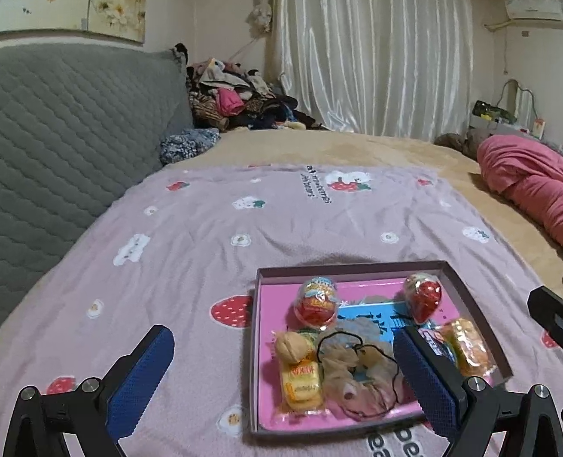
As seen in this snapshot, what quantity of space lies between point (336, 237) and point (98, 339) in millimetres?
418

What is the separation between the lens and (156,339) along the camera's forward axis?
91 mm

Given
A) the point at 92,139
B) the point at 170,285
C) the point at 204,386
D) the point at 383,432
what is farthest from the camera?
the point at 92,139

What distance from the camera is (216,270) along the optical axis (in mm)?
406

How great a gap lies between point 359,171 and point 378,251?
430 mm

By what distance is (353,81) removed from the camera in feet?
7.05

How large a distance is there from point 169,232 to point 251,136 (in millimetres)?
1006

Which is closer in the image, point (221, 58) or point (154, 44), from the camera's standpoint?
point (154, 44)

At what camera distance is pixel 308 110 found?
7.381ft

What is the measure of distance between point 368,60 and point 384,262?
2.47 meters

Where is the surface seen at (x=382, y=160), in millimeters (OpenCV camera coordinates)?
(398, -276, 976)

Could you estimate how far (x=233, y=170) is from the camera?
2.628 feet

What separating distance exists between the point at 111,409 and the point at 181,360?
0.817ft

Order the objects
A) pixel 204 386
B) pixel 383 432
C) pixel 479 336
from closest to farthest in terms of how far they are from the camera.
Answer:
pixel 383 432 → pixel 204 386 → pixel 479 336

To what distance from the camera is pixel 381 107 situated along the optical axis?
2.32 metres

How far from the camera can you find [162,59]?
1.18m

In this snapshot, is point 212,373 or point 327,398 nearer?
point 327,398

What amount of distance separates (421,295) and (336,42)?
2473 millimetres

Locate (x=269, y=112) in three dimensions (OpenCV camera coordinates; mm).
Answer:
(-85, -809, 1718)

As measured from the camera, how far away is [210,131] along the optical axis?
130.2 cm

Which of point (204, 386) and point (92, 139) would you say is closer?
point (204, 386)

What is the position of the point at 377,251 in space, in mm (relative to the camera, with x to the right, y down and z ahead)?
(166, 38, 436)

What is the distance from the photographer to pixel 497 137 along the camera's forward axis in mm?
708
